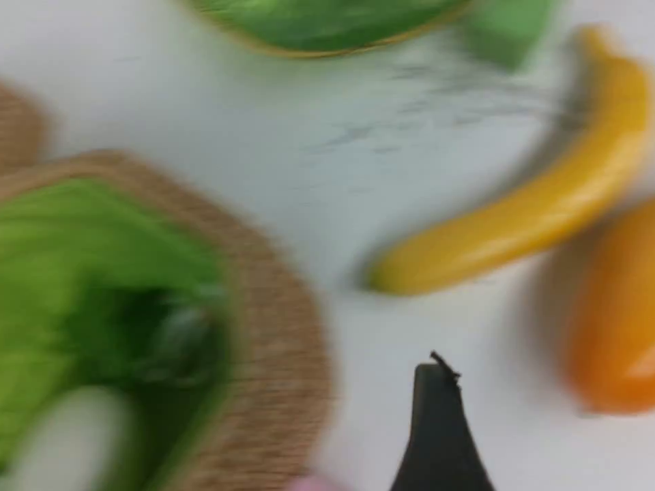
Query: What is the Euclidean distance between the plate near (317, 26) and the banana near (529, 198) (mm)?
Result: 157 mm
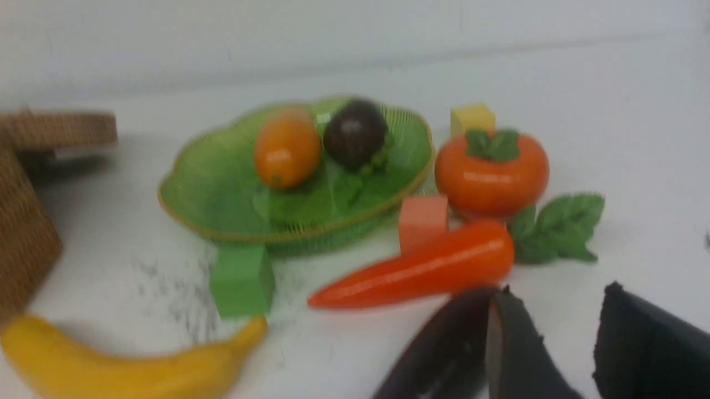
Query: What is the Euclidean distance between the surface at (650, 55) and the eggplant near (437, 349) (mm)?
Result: 582 mm
